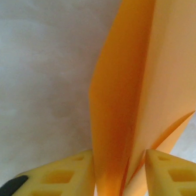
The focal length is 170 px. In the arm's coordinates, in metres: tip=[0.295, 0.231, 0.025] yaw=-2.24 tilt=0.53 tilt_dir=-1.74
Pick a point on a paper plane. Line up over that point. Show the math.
Paper plane: at (150, 74)
Going straight down, the gripper lands at: (119, 155)
Error right in the picture ≈ 0.027 m
Error up in the picture ≈ 0.043 m
Picture right, in the arm's axes = (cos(yaw), sin(yaw)) = (cos(-2.24), sin(-2.24)) = (-0.620, -0.784)
Picture up, in the arm's axes = (-sin(yaw), cos(yaw)) = (0.784, -0.620)
Move = error right × picture right + error up × picture up = 0.027 × (-0.620, -0.784) + 0.043 × (0.784, -0.620) = (0.017, -0.048) m
Goal = tip + move = (0.295, 0.231) + (0.017, -0.048) = (0.312, 0.183) m
Distance to move = √(0.017² + (-0.048)²) = 0.051 m
Lined up before moving (within 0.02 m)? 0.051 ≥ 0.02, so no
